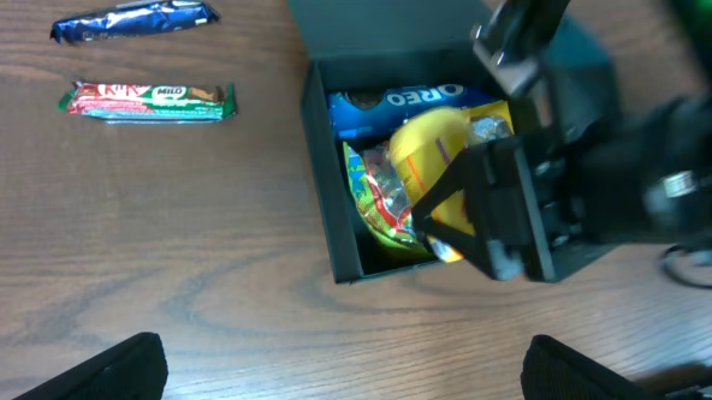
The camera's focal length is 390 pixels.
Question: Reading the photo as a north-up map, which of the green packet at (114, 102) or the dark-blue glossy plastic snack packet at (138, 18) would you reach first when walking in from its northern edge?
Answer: the dark-blue glossy plastic snack packet

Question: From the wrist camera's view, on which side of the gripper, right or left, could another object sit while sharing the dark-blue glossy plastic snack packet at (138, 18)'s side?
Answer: left

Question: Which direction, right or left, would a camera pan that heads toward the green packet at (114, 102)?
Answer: left

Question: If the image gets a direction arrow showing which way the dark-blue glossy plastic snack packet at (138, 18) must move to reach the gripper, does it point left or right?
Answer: right

